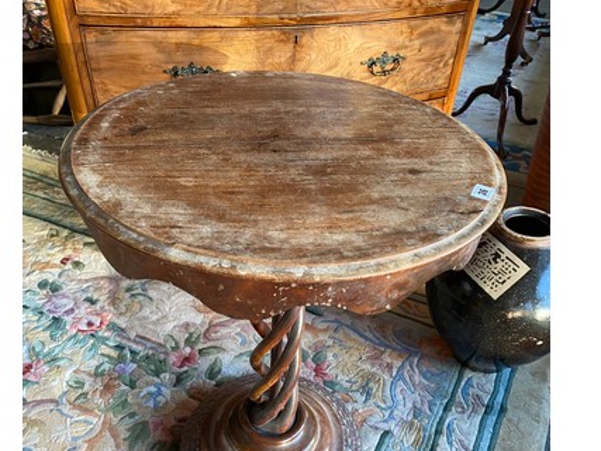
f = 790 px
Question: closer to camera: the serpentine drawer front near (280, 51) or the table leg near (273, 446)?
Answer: the table leg

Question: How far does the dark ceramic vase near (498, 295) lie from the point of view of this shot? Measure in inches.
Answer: 61.6 in

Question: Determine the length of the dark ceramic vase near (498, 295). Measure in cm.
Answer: 34.4 cm

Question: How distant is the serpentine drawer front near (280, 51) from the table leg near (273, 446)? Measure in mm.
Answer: 914 mm

